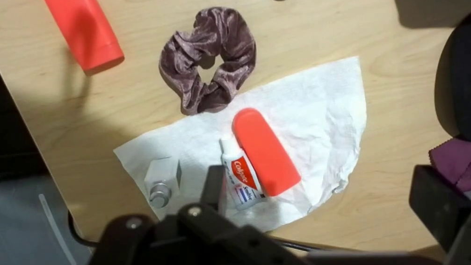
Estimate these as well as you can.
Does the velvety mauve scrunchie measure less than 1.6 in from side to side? Nope
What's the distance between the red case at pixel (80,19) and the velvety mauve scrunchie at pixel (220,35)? Roughly 4.8 in
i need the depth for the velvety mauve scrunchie Roughly 12.6 in
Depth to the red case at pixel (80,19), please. Roughly 12.0 in
